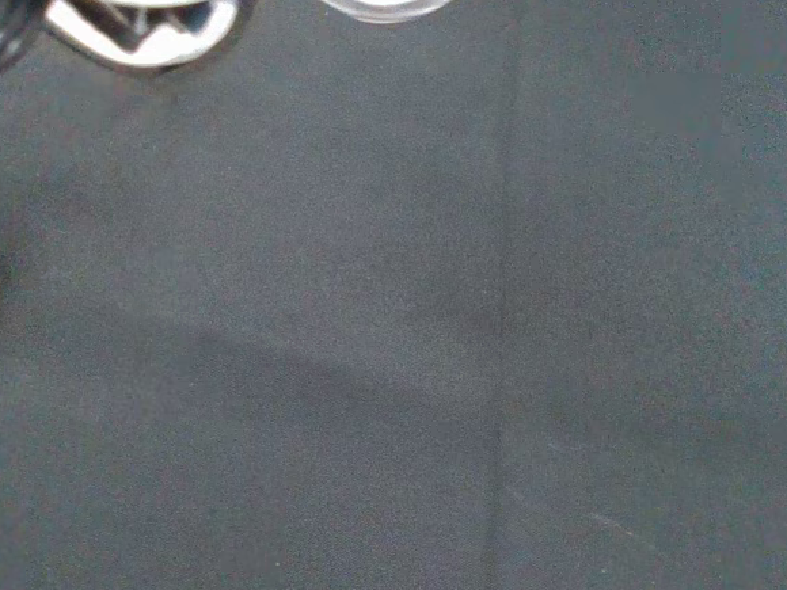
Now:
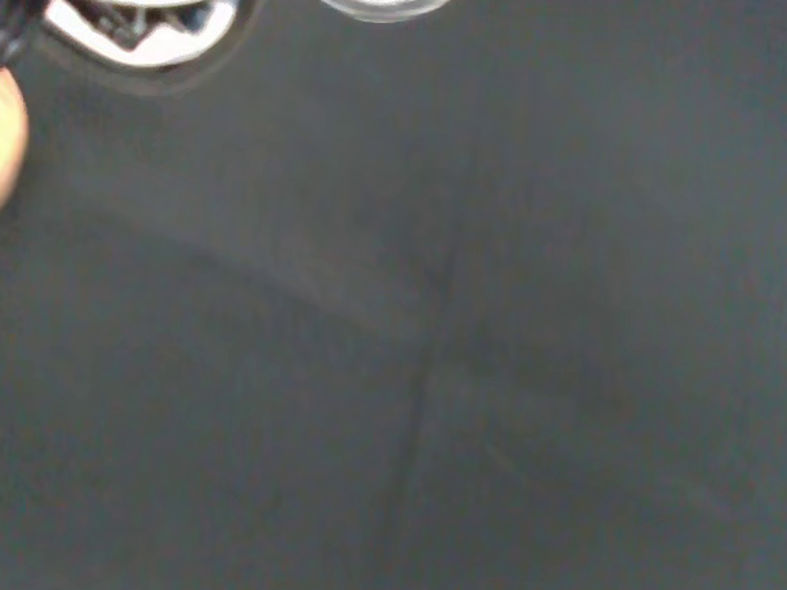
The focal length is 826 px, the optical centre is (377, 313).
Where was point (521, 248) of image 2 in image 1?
[587, 280]
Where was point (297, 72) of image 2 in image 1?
[296, 140]
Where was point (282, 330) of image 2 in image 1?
[310, 404]
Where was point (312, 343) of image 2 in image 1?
[348, 415]
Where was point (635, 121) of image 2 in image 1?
[695, 132]
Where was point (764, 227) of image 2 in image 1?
out of view
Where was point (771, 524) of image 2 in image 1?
out of view
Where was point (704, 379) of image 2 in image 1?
out of view
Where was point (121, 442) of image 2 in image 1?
[125, 557]
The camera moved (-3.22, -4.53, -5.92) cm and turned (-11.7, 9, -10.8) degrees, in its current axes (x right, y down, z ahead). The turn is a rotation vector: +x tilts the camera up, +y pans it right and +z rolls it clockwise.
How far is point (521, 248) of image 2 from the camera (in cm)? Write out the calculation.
In image 1: (587, 280)
Lens distortion: small
Without the rotation = (587, 280) rotated by (11.7, -9, 10.8) degrees = (475, 140)
Parallax in y = 140 − 248 = -108 px
Pixels from centre = 140 − 313 = -173 px
Depth = (focal length × move down − pixels from centre × move ahead) / parallax = (826 × (-4.53) − (-173) × (-5.92)) / (-108) = (-3741.78 − 1024.16) / (-108) = -4765.94 / (-108) = 44.1 cm
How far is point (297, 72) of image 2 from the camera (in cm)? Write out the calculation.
In image 1: (296, 140)
Lens distortion: small
Without the rotation = (296, 140) rotated by (11.7, -9, 10.8) degrees = (206, -80)
Parallax in y = -80 − 72 = -152 px
Pixels from centre = -80 − 313 = -393 px
Depth = (focal length × move down − pixels from centre × move ahead) / parallax = (826 × (-4.53) − (-393) × (-5.92)) / (-152) = (-3741.78 − 2326.56) / (-152) = -6068.34 / (-152) = 39.9 cm
